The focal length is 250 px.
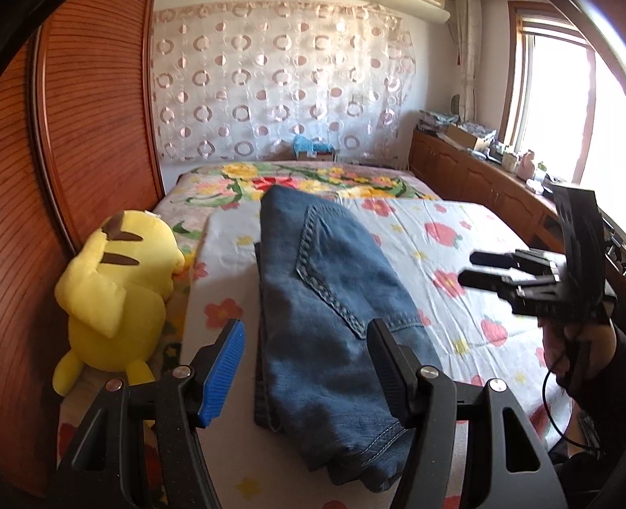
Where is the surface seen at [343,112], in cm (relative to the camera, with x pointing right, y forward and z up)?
(26.1, 182.2, 118.7)

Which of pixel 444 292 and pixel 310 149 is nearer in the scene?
pixel 444 292

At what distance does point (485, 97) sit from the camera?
140.9 cm

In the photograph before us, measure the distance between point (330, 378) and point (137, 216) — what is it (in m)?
0.543

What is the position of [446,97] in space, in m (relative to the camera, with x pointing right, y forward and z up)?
(1.299, 1.796, 1.524)

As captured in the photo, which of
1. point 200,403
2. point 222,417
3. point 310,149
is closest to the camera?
point 200,403

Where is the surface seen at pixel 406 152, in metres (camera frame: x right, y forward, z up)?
(0.884, 2.098, 0.964)

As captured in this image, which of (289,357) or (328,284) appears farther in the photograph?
(328,284)

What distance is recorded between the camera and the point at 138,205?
0.823 m

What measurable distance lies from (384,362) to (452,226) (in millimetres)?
430

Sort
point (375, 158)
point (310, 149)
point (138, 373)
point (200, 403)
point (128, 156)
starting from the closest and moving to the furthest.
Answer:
1. point (200, 403)
2. point (138, 373)
3. point (128, 156)
4. point (310, 149)
5. point (375, 158)

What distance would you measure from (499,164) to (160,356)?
2.154 metres

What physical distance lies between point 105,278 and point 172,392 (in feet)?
1.382

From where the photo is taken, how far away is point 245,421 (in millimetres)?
158

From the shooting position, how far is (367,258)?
0.227m

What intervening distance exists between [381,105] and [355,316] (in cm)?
214.5

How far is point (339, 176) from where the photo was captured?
1.298m

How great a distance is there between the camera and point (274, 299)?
0.621 feet

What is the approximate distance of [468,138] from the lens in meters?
1.455

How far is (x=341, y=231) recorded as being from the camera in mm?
235

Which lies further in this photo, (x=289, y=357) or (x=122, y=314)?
(x=122, y=314)

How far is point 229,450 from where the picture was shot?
136 mm

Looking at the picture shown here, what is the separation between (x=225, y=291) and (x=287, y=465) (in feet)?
0.629
